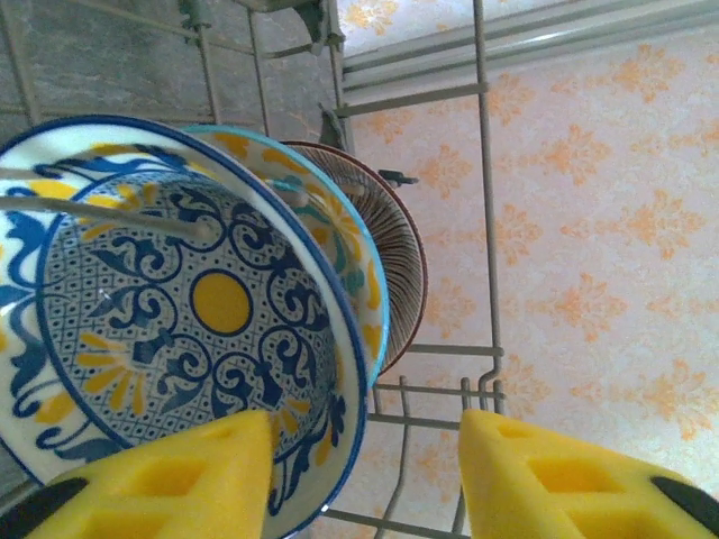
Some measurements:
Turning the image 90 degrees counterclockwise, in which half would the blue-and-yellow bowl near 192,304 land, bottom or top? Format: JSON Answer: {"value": "bottom"}
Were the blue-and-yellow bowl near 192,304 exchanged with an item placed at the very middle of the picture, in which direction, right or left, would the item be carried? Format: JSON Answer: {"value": "left"}
